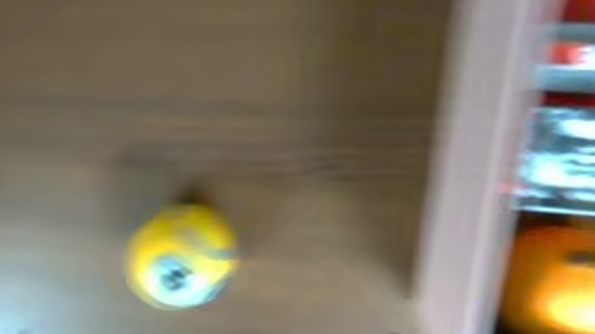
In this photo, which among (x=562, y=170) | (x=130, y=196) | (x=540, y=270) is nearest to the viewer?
(x=562, y=170)

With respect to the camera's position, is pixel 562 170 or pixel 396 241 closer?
pixel 562 170

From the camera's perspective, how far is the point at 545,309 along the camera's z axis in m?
0.280

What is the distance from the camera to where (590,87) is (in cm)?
24.4

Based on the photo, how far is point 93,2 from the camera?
12.43 inches

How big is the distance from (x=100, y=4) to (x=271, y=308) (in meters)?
0.218

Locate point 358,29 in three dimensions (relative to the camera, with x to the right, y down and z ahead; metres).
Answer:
(0.033, -0.077, 0.313)

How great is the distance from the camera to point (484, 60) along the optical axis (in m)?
0.270

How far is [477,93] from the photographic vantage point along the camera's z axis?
0.904 feet

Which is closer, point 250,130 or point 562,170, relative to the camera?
point 562,170

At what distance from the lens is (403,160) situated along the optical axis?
32.5cm

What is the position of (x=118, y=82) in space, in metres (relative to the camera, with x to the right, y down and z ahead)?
(-0.111, -0.053, 0.324)

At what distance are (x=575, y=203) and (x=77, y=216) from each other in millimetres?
278

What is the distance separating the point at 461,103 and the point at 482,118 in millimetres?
45

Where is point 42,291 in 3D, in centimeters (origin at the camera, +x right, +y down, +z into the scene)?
(-17.7, 8.7, 35.1)

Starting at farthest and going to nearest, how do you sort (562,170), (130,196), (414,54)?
(130,196) → (414,54) → (562,170)

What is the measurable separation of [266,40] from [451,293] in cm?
16.7

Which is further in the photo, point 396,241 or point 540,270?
point 396,241

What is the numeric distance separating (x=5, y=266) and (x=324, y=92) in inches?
9.73

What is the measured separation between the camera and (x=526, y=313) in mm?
287

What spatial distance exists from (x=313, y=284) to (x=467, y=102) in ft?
0.458

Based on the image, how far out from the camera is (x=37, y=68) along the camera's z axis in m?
0.324

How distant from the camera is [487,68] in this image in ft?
0.872
